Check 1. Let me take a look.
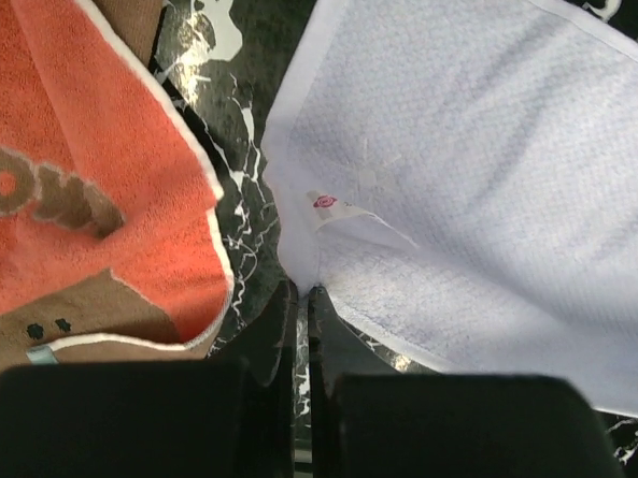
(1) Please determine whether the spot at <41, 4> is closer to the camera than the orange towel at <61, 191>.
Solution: yes
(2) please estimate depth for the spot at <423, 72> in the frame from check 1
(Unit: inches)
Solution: 8.1
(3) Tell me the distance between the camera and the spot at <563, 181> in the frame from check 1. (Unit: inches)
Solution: 9.4
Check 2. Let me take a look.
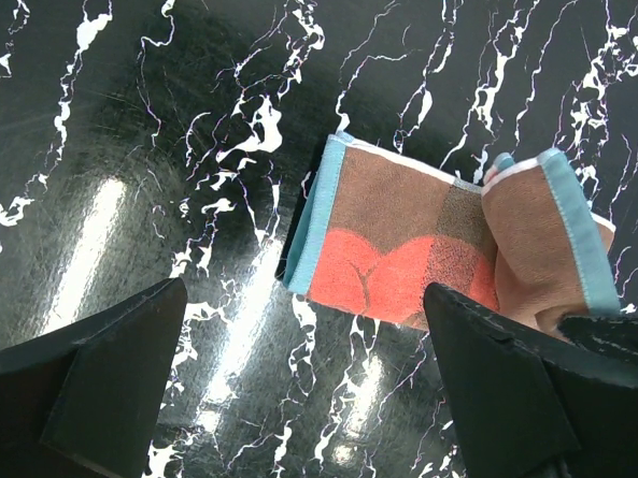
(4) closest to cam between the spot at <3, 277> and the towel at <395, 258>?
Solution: spot at <3, 277>
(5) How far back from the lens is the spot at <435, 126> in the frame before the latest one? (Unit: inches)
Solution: 8.7
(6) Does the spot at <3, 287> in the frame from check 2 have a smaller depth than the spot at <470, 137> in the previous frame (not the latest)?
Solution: no
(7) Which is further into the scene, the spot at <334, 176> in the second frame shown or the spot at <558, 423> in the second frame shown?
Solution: spot at <334, 176> in the second frame shown
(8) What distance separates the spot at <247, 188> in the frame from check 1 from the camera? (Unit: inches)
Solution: 9.2
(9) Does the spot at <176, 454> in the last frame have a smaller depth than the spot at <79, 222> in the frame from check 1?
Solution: no
